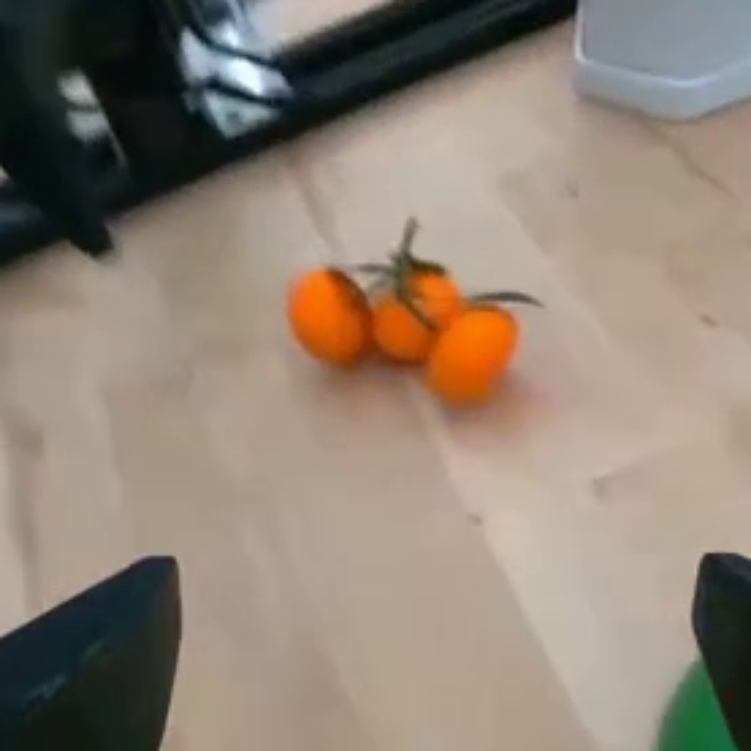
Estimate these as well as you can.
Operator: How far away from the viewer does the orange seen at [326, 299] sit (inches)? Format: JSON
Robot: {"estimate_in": 15.7}
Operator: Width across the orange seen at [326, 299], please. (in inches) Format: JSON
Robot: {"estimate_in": 1.5}
